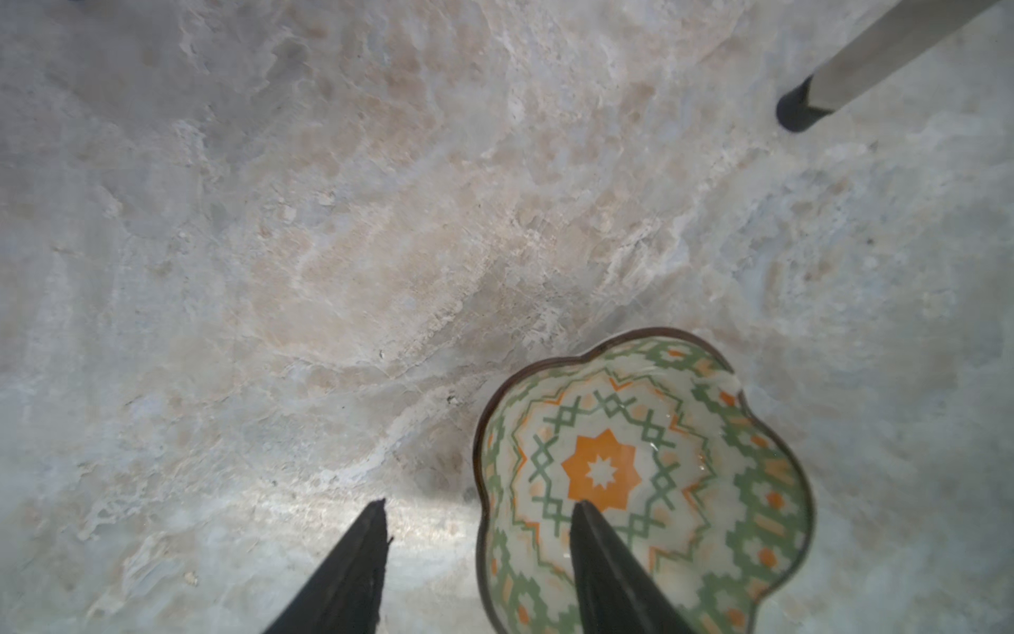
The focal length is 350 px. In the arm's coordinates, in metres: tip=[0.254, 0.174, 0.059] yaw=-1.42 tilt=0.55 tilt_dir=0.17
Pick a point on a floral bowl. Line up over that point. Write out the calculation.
Floral bowl: at (628, 428)
Going straight down, the gripper lands at: (476, 503)
Error right in the image: about 0.058 m
Error up in the image: about 0.013 m
Image right, in the arm's axes = (cos(yaw), sin(yaw)) = (cos(-1.42), sin(-1.42)) = (0.150, -0.989)
Image up, in the arm's axes = (-sin(yaw), cos(yaw)) = (0.989, 0.150)
Move = error right * image right + error up * image up = 0.058 * (0.150, -0.989) + 0.013 * (0.989, 0.150) = (0.022, -0.055) m
Goal = tip + move = (0.254, 0.174) + (0.022, -0.055) = (0.276, 0.119) m
Distance to move = sqrt(0.022^2 + (-0.055)^2) = 0.059 m
Lined up already (within 0.02 m)? 0.059 >= 0.02, so no
